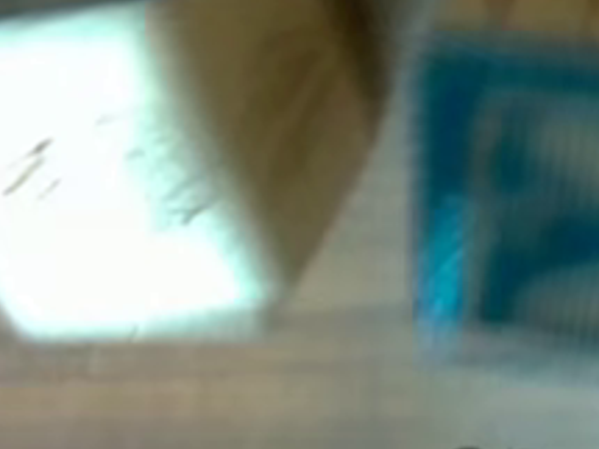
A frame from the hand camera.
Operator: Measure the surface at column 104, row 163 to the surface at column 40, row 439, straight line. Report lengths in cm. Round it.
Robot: Around 11 centimeters.
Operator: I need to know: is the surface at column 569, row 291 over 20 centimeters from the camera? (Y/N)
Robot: N
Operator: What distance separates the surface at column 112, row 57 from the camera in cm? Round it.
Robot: It's roughly 7 centimeters from the lens.
